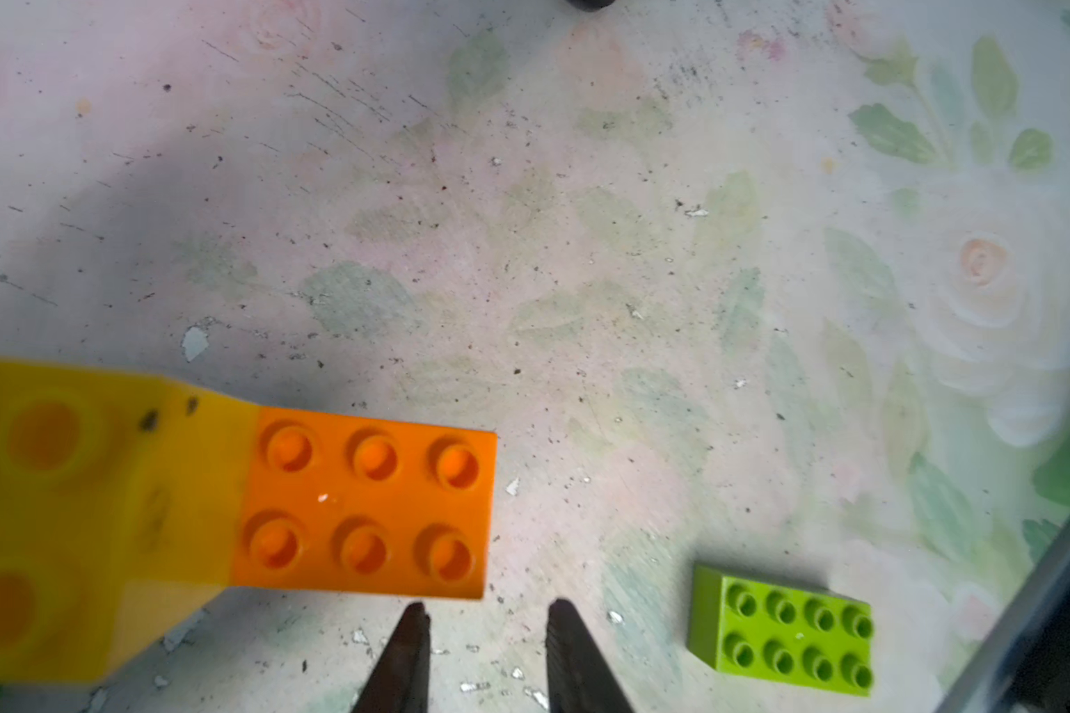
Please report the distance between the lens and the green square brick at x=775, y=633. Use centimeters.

17 cm

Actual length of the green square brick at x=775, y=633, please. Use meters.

0.07 m

